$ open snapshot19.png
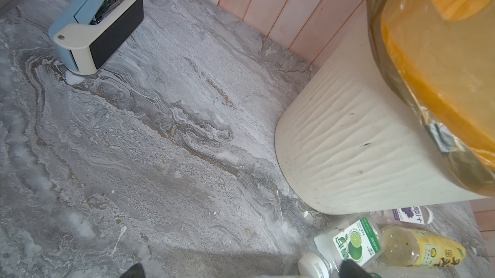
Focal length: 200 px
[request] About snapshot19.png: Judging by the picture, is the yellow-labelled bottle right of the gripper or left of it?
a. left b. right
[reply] b. right
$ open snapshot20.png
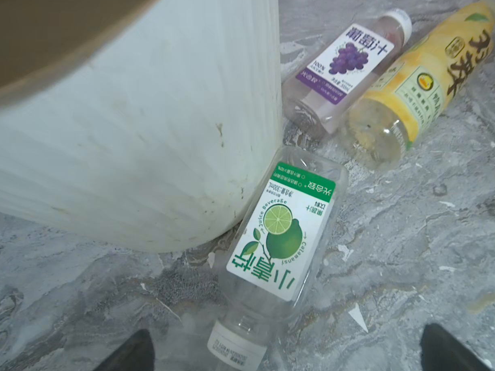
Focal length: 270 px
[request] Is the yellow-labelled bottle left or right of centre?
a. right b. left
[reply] a. right
